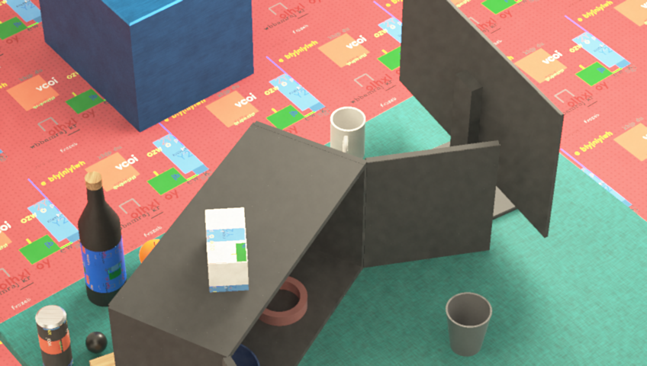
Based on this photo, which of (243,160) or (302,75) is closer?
(243,160)

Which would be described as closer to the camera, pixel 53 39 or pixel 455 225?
pixel 455 225

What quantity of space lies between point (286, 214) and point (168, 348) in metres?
0.33

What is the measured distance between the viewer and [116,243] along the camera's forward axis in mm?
3237

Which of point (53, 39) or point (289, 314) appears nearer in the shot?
point (289, 314)

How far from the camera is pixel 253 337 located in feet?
10.73

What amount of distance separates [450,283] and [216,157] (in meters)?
1.35

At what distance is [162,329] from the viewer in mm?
2934

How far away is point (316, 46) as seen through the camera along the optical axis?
16.114 ft

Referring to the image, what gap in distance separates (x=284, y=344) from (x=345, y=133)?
19.34 inches

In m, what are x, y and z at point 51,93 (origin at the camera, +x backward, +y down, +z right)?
(-4.776, -0.236, -0.718)

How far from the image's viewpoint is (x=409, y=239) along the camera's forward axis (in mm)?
3371

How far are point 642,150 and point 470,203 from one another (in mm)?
1416

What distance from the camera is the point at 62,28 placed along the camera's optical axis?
477.1 centimetres

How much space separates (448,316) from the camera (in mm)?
3200

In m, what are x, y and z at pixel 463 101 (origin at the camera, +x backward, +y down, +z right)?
(-3.386, -0.152, 0.262)

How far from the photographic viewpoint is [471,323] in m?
3.28

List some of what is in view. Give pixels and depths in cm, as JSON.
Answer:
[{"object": "can", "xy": [53, 336], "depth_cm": 314.8}, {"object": "bottle", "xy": [101, 245], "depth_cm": 321.8}]
